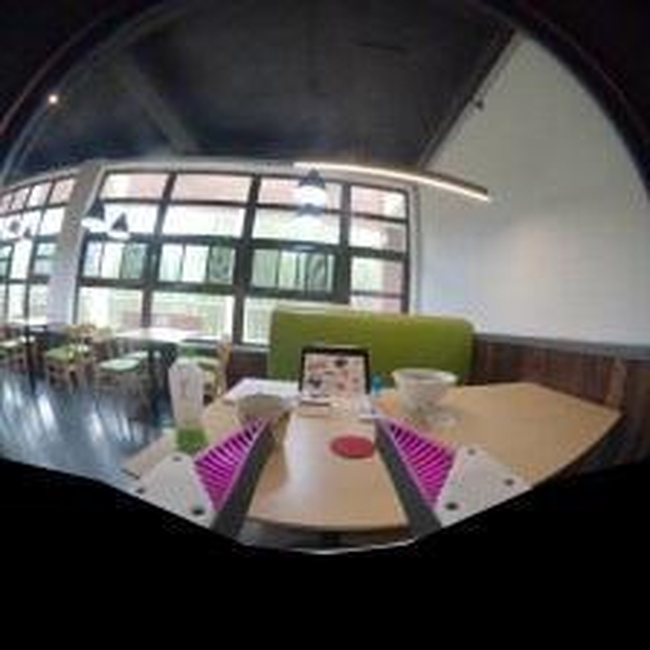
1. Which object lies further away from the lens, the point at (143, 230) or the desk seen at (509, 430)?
The point at (143, 230), it's more distant.
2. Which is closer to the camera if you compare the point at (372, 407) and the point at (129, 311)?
The point at (372, 407), I think.
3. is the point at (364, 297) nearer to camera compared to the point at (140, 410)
No
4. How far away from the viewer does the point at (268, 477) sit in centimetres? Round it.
Approximately 33 centimeters.
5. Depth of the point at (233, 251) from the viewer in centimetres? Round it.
I'd say 354 centimeters.
